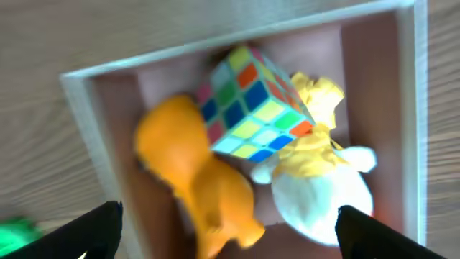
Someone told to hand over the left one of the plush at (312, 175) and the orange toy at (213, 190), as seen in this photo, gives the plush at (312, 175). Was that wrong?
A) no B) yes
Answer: B
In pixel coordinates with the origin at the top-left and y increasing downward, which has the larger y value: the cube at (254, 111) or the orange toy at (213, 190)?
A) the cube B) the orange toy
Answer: B
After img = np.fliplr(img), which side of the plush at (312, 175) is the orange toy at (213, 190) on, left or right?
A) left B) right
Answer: B
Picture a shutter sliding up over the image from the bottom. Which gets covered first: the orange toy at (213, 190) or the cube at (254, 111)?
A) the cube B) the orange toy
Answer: B
